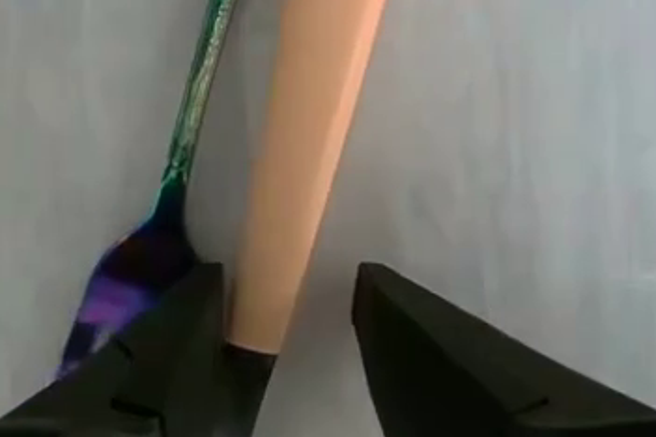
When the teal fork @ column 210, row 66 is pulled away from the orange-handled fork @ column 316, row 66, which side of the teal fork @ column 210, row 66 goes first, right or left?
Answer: Left
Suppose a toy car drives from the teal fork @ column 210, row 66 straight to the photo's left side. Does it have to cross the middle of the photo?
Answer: No
